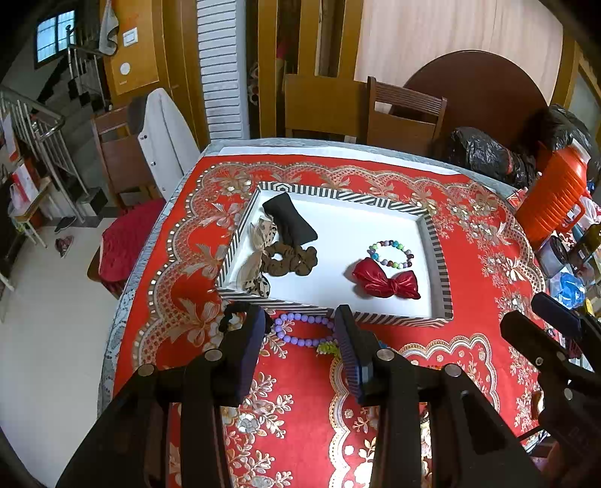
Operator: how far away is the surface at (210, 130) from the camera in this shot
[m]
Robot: approximately 1.019 metres
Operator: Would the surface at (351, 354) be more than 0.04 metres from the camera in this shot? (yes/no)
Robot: yes
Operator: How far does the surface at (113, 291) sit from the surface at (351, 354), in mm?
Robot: approximately 970 millimetres
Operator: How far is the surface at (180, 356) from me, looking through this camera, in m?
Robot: approximately 0.253 metres
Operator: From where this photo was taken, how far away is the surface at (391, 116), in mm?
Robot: approximately 801 millimetres
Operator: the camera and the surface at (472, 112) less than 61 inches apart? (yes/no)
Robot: yes
